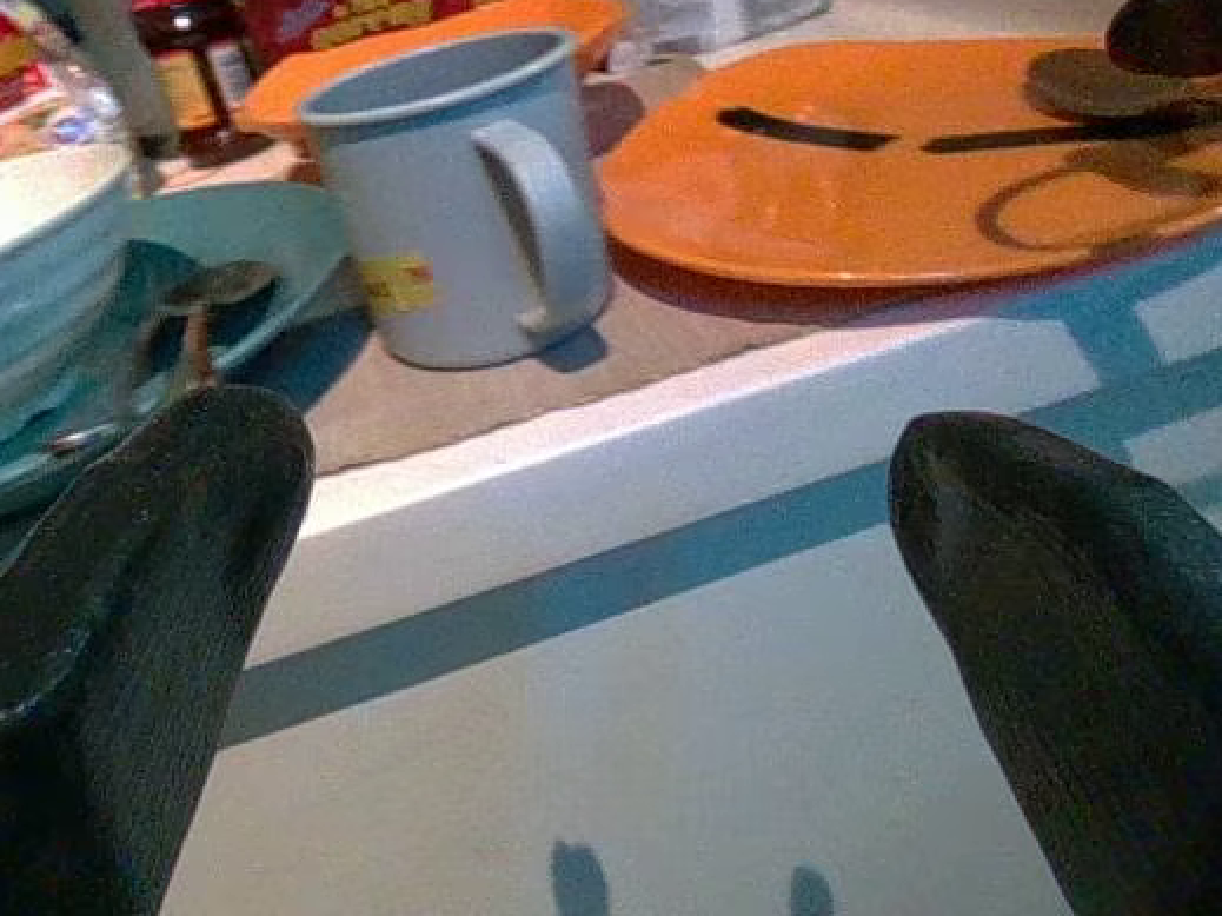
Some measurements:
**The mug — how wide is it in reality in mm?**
Around 70 mm

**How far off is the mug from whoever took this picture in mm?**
Around 245 mm

